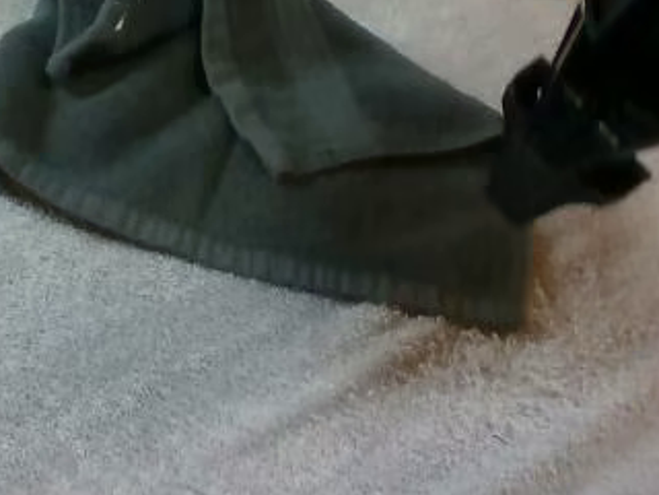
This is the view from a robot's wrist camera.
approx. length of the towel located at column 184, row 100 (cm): 27.7
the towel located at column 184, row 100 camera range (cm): 62.2
